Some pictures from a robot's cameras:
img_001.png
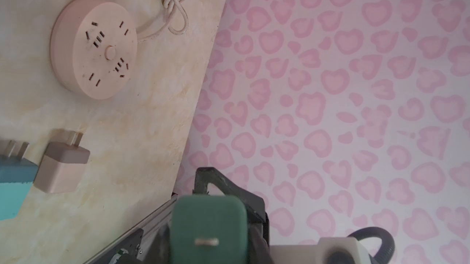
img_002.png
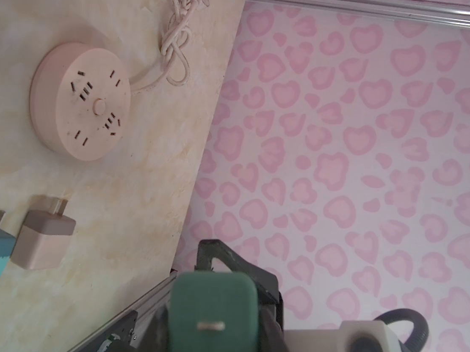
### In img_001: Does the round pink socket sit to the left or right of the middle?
left

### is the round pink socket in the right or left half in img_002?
left

